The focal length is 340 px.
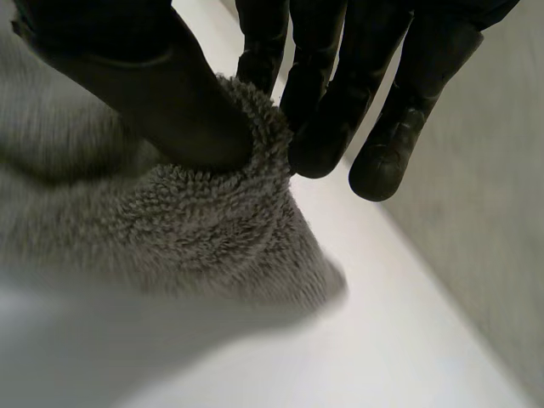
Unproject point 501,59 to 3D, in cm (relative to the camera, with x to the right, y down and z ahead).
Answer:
(36.6, -22.2, 52.1)

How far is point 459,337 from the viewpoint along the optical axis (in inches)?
19.88

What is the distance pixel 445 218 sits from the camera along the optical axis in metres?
0.582

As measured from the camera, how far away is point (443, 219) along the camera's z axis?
23.00 inches

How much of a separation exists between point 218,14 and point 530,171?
67.7cm

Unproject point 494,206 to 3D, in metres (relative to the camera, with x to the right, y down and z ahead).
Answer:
(0.367, 0.009, 0.540)

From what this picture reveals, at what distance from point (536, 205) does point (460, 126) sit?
168 mm

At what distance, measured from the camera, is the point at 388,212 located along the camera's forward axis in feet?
2.091

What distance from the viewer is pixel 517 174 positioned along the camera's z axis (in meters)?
0.520

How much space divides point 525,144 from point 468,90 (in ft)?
0.401

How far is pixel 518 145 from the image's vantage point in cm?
51.7

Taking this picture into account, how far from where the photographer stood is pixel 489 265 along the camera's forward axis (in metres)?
0.548

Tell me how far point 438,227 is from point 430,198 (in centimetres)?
5.3

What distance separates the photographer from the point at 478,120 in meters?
0.547

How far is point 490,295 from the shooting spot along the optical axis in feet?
1.798

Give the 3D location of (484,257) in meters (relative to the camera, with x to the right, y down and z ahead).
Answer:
(0.357, 0.093, 0.551)

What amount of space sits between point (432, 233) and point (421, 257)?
0.049m

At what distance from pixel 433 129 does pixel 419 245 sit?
208 mm
